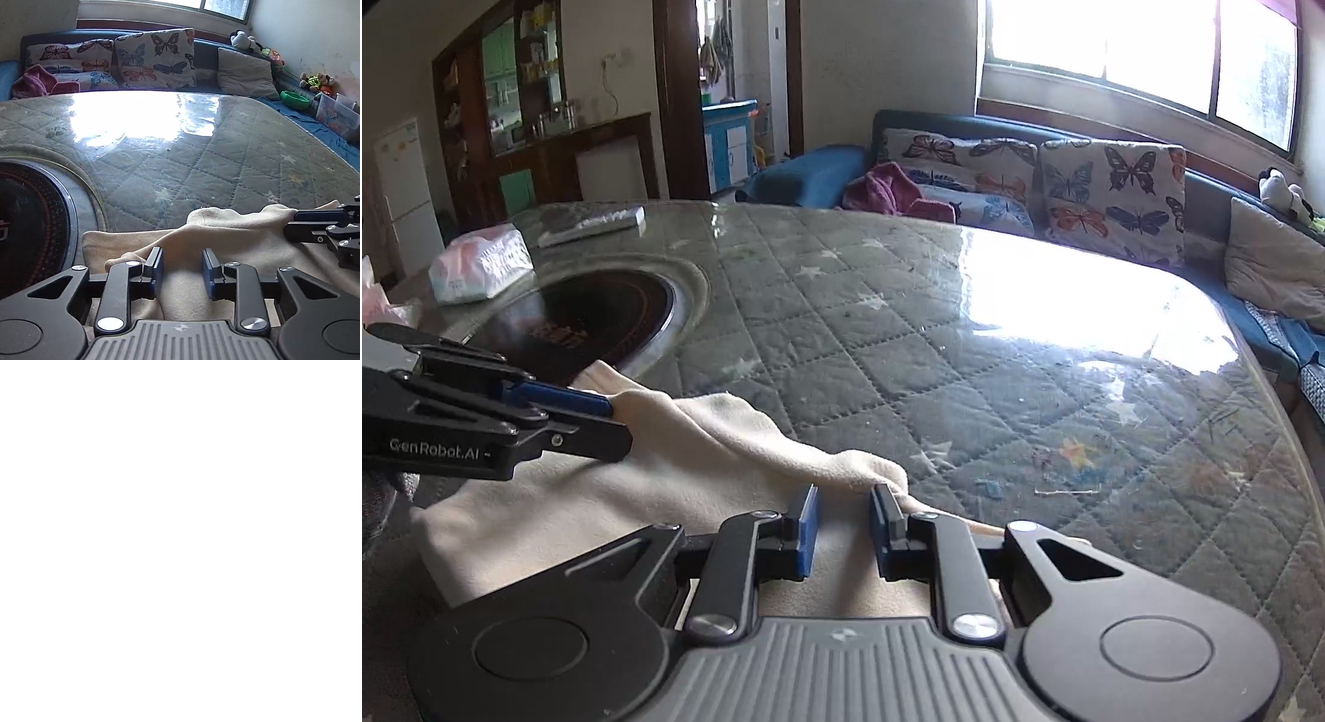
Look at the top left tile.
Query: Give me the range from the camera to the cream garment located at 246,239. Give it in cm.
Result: 18.5 cm or so.
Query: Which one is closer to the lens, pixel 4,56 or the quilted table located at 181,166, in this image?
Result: That would be the quilted table located at 181,166.
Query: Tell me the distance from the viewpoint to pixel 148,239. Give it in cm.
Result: About 18.8 cm from the camera.
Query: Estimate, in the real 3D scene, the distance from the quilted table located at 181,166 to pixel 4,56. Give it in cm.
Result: Estimated: 190.0 cm.
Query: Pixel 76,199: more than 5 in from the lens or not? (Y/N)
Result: Y
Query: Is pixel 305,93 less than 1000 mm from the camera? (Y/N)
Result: N
